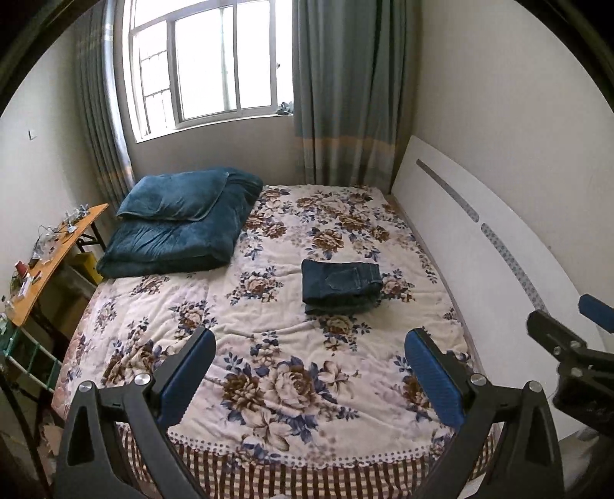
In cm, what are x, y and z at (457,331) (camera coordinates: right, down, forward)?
(58.7, 28.3, 77.6)

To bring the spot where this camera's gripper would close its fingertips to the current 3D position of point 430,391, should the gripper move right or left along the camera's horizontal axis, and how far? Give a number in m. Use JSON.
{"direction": "right", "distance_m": 0.057}

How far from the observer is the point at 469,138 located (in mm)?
852

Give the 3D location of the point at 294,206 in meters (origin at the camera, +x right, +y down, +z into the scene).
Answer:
(-0.096, -0.327, 1.413)

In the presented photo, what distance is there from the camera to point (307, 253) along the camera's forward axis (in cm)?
110.8

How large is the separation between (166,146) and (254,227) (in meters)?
1.225

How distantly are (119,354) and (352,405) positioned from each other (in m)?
0.890

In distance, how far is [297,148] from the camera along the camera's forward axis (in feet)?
5.270

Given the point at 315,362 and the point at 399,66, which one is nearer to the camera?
the point at 315,362

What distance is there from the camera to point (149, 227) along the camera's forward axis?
3.488 ft

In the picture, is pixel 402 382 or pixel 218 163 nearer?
pixel 402 382

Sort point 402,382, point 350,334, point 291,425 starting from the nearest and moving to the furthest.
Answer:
1. point 291,425
2. point 402,382
3. point 350,334

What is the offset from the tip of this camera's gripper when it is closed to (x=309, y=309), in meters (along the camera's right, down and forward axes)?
(-0.002, 0.151, 0.739)

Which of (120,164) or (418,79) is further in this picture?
(120,164)

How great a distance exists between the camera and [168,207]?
108.2 centimetres

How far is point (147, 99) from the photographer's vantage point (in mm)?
1371

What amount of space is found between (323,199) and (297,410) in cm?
123.1

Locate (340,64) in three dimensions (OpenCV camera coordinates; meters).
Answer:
(0.198, -1.278, 1.129)

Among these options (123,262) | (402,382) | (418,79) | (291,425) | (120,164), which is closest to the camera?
(291,425)

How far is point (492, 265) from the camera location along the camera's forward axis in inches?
28.45

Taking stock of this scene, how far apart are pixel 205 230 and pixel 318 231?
571mm

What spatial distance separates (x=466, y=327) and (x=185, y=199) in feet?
4.872

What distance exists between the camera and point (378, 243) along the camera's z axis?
1173 millimetres

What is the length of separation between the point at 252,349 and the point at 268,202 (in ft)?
3.200

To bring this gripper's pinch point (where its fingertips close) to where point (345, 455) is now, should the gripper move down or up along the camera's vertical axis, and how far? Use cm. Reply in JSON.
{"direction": "down", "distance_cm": 51.5}

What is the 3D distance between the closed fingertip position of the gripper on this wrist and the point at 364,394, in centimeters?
65.3

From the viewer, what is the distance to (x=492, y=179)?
75.0 cm
